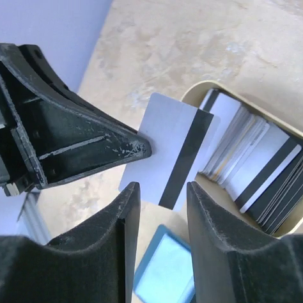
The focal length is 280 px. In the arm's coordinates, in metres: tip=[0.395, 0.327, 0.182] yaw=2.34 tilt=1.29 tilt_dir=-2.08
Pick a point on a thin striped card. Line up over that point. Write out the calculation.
Thin striped card: at (171, 154)
Where the gripper would land: (277, 206)
Gap right in the picture: about -0.031 m
Gap up in the picture: about 0.033 m
Picture right, in the arm's axes = (cos(yaw), sin(yaw)) = (cos(2.34), sin(2.34)) = (-0.696, 0.718)
Picture up, in the arm's axes = (-sin(yaw), cos(yaw)) = (-0.718, -0.696)
Move = gap right * picture right + gap up * picture up = -0.031 * (-0.696, 0.718) + 0.033 * (-0.718, -0.696) = (-0.002, -0.045) m
New position = tip + move = (0.395, 0.327) + (-0.002, -0.045) = (0.393, 0.282) m
Distance to move = sqrt((-0.002)^2 + (-0.045)^2) = 0.045 m
Already lined up (within 0.02 m)? 0.045 >= 0.02, so no
